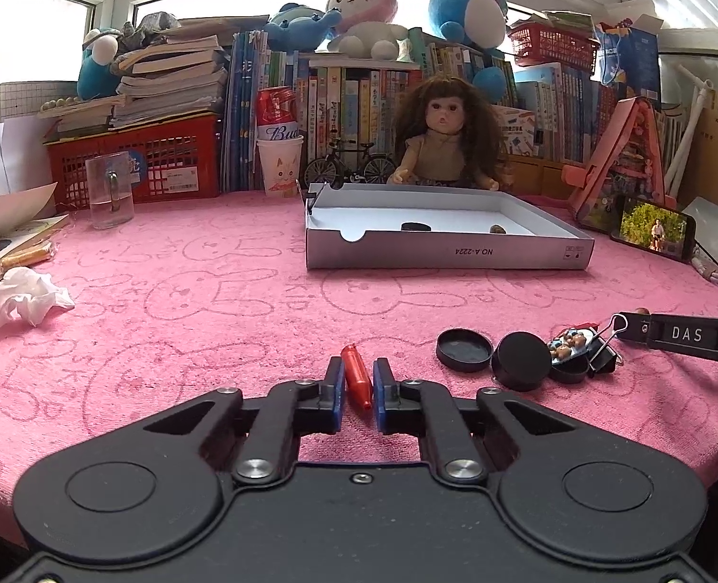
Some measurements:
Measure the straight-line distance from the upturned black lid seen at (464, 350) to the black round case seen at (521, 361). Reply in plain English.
About 3.8 cm, straight-line.
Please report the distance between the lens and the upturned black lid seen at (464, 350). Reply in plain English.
Roughly 20.4 cm.
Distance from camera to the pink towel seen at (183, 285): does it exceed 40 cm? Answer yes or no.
No
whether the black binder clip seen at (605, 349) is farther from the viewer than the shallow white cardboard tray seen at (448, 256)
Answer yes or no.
No
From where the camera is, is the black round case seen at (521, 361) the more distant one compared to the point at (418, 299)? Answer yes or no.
No
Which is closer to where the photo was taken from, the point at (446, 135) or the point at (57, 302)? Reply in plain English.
That's the point at (57, 302).
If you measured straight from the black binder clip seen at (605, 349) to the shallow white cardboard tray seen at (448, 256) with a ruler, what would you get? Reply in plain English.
Approximately 16.2 cm.
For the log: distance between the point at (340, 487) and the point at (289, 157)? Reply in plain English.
That's roughly 54.6 cm.
